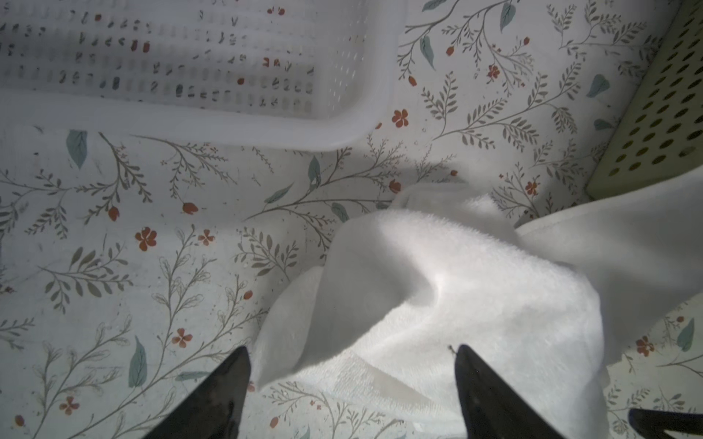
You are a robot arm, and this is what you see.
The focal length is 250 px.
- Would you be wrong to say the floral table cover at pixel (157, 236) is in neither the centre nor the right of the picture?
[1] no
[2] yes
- [1] no
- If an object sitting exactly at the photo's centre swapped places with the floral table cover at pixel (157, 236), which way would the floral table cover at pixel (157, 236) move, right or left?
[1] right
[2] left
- [1] right
